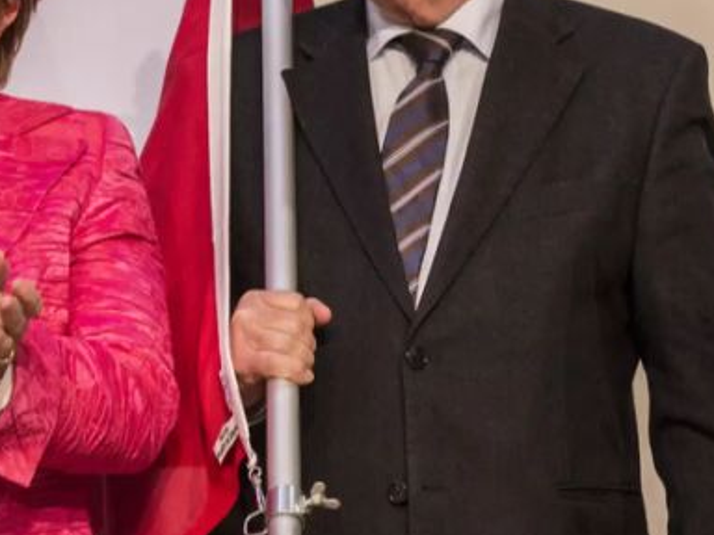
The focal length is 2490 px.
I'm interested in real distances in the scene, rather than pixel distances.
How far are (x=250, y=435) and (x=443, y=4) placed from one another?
60cm

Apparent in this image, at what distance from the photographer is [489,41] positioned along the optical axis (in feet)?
10.4

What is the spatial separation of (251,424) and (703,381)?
0.55 metres

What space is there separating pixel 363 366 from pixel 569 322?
0.25m

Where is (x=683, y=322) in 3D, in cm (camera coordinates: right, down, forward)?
(39, 7, 298)

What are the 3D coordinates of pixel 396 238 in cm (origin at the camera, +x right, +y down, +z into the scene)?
(5, -3, 301)

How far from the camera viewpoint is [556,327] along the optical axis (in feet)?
9.71

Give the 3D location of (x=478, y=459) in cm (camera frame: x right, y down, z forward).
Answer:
(14, 22, 292)

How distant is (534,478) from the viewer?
2.92m

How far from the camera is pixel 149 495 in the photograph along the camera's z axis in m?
3.05

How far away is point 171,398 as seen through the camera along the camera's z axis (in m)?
2.92

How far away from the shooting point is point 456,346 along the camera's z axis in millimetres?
2944

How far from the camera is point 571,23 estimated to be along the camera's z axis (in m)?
3.16

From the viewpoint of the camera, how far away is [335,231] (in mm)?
3029

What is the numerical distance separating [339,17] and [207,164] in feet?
0.85

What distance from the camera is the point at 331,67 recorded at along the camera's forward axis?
123 inches

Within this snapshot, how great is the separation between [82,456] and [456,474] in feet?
1.43

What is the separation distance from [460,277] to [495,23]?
406 millimetres
